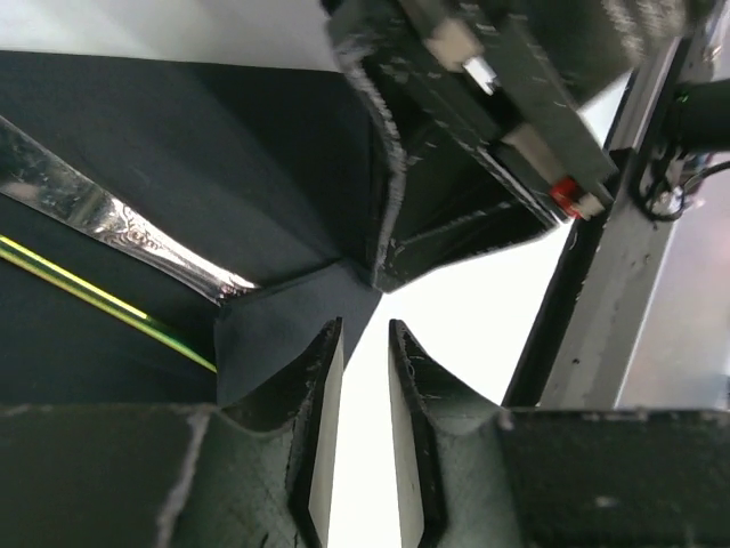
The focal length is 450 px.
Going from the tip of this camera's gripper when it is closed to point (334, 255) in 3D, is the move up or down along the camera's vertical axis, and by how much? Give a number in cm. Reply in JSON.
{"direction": "up", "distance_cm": 2.8}

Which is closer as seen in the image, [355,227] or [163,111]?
[163,111]

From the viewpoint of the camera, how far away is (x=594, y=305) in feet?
1.163

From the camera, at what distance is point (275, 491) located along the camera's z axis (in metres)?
0.055

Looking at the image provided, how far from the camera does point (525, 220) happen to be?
6.38 inches

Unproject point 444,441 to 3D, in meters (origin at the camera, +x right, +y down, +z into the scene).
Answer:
(0.007, 0.016, 0.043)

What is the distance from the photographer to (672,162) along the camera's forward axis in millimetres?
395

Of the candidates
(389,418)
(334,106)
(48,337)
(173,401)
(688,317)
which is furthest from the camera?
(688,317)

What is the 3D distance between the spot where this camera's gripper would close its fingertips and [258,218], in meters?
0.062

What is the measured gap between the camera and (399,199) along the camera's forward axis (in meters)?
0.148

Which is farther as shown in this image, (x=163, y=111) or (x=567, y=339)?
(x=567, y=339)

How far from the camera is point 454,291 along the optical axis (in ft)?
0.828

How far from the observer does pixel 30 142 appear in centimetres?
12.7

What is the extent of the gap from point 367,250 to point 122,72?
111mm

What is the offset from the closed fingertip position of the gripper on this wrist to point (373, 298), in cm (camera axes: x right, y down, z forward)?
(0.4, -0.8, 6.3)

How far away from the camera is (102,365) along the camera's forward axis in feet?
0.473

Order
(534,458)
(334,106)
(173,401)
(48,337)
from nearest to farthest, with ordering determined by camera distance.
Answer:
(534,458) → (48,337) → (173,401) → (334,106)

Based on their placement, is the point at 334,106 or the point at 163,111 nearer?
the point at 163,111

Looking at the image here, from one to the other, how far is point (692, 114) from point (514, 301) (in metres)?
0.258

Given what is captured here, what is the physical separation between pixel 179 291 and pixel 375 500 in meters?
0.151

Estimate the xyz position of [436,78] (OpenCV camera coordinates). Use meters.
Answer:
(0.016, -0.046, 0.103)

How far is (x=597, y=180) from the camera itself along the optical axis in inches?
5.22

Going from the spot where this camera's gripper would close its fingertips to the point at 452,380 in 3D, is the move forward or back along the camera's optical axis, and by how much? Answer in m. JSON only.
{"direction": "back", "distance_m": 0.056}

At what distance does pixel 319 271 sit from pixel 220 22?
100 mm

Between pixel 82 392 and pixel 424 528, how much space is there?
0.409 feet

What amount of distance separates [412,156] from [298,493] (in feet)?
0.321

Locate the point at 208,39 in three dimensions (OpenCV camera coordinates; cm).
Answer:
(-5.6, -8.4, 15.5)
